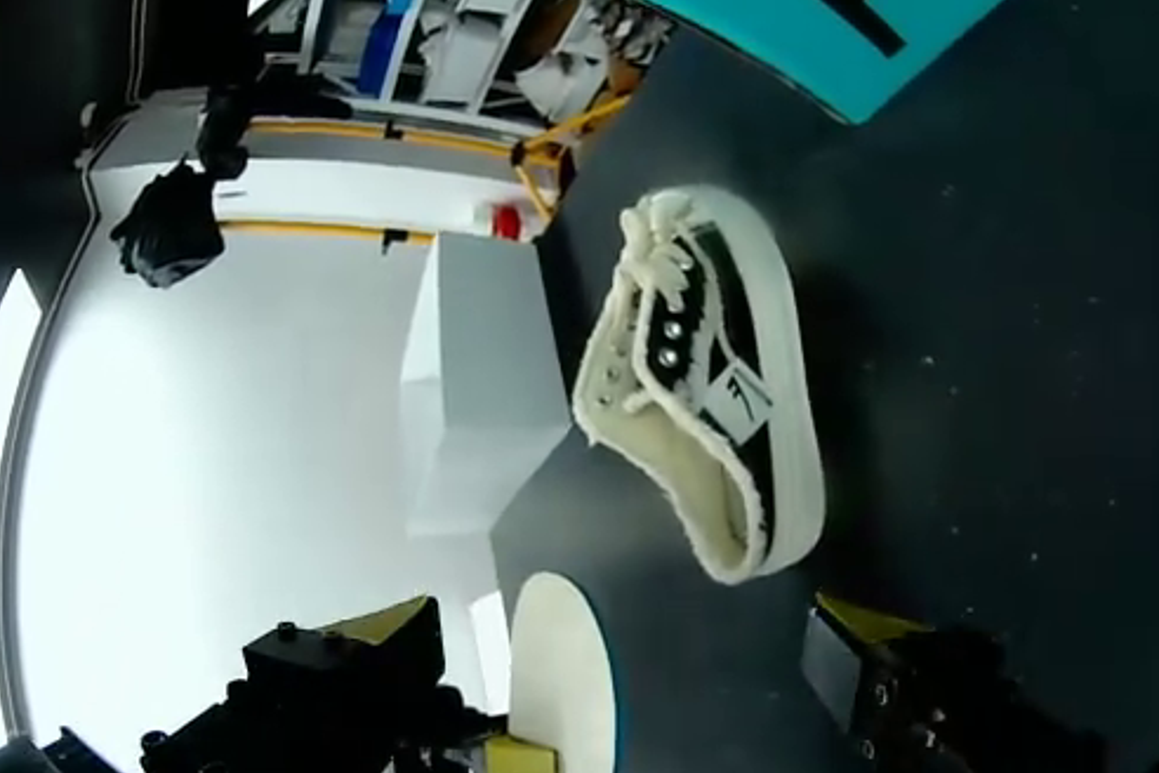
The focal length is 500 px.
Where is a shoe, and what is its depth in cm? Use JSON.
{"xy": [707, 378], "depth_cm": 25.3}
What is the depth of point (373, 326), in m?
1.797
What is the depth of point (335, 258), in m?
1.809
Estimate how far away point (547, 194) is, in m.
2.183
